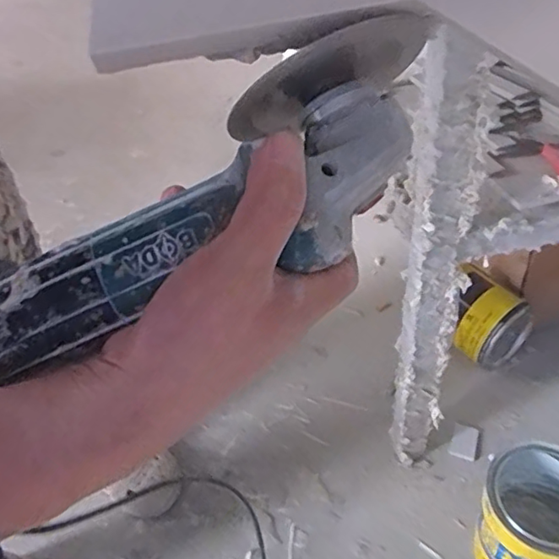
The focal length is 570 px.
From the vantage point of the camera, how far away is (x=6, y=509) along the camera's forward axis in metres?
0.216

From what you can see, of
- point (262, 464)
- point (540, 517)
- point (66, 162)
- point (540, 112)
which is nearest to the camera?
point (540, 112)

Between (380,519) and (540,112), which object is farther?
(380,519)

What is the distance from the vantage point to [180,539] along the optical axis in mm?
905

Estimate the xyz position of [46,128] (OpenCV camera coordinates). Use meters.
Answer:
(-0.842, -0.545, 2.036)

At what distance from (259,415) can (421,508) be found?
313 mm

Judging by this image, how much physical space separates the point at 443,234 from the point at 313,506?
1.659ft

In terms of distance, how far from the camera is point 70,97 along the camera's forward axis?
2.172m

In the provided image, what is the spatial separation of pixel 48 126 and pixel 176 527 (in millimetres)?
1619

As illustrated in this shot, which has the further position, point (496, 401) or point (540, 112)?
point (496, 401)

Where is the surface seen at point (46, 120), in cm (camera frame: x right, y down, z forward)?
(-85.7, -58.5, 206.9)

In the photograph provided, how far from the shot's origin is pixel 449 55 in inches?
19.27

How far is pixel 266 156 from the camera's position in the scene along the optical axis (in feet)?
0.760

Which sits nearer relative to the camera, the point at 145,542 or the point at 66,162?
the point at 145,542

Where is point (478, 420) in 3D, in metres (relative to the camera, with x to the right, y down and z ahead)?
(0.337, 0.238, 0.986)

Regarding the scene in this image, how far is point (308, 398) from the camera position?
3.477ft

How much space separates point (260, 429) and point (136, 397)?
2.707 feet

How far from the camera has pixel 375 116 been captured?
0.841 ft

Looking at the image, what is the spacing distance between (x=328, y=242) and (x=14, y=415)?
146mm

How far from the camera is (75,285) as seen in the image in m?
0.259

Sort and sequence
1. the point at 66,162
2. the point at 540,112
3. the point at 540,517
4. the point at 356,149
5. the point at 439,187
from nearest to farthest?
1. the point at 356,149
2. the point at 439,187
3. the point at 540,112
4. the point at 540,517
5. the point at 66,162

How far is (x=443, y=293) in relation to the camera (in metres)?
0.695

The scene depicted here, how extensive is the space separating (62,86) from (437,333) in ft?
6.578
